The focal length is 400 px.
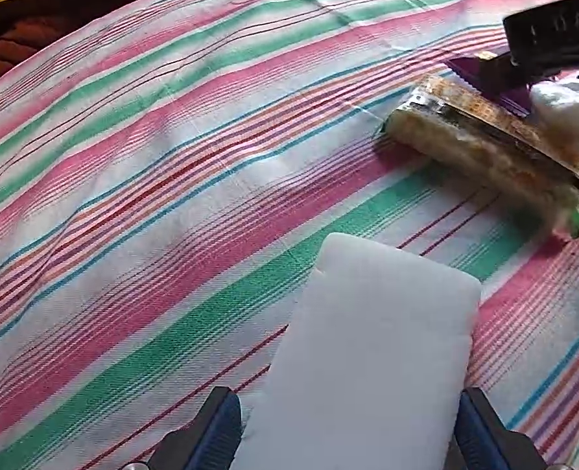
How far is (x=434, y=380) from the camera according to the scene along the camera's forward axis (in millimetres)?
103

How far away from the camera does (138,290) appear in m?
0.14

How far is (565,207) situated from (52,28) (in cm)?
46.7

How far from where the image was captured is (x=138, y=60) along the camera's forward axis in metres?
0.23

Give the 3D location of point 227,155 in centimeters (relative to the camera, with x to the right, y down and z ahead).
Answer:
(-2.9, -3.6, 18.0)

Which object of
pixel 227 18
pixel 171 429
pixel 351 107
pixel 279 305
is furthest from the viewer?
pixel 227 18

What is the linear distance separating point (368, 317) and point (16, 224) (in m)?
0.17

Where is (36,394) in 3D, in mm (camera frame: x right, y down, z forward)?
(-101, 56, 123)

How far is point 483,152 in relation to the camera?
15.6cm

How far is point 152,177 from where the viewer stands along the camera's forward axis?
0.17m

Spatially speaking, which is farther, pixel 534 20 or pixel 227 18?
pixel 227 18

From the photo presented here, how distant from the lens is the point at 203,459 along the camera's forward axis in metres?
0.08

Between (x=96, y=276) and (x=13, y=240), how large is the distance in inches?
2.40

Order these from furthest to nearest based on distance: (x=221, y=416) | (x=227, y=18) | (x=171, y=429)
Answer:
(x=227, y=18), (x=171, y=429), (x=221, y=416)

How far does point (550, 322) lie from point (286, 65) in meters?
0.19

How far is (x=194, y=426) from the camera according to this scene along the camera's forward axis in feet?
0.29

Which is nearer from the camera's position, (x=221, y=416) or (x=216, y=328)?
(x=221, y=416)

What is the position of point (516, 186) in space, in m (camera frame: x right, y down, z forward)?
(0.097, -0.024, 0.152)

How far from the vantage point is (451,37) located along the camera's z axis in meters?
0.24

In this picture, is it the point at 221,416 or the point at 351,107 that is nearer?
the point at 221,416

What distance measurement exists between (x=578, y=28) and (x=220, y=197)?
15.3 centimetres

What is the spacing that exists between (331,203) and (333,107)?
0.204 feet

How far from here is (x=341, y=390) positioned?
0.341ft
